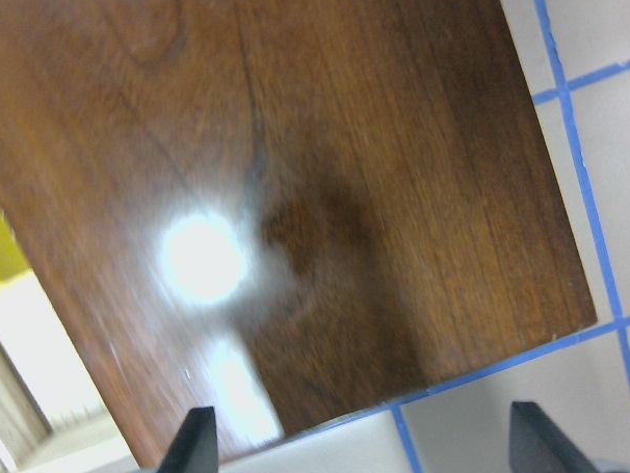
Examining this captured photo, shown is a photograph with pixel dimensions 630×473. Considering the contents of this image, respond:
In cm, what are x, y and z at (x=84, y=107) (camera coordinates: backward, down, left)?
(-22.6, -6.0, 10.7)

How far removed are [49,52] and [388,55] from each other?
0.155 m

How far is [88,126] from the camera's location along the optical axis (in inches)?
8.97

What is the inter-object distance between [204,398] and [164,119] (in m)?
0.144

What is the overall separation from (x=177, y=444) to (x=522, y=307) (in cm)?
19.2

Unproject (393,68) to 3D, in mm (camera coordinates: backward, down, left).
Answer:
(-225, -79, -37)

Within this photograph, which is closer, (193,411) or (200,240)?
(193,411)

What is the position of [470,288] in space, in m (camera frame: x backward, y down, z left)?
(-0.247, 0.027, -0.080)

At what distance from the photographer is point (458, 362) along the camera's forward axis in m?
0.255

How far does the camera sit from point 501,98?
0.752ft

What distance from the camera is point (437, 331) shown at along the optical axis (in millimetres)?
251

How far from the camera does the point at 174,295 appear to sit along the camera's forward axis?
0.244 m

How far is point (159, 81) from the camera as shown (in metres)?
0.225

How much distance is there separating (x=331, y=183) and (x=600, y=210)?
1.146 ft

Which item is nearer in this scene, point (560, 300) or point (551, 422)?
point (551, 422)

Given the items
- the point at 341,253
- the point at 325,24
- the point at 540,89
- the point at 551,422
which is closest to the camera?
the point at 551,422

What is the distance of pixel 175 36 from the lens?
8.70 inches

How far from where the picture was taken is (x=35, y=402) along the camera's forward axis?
35.1 cm

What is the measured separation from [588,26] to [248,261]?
0.392 meters

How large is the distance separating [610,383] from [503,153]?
1.266ft

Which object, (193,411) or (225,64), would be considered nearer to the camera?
(193,411)

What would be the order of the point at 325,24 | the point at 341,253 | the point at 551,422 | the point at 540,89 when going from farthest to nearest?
the point at 540,89, the point at 341,253, the point at 325,24, the point at 551,422

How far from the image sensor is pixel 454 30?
0.223 metres
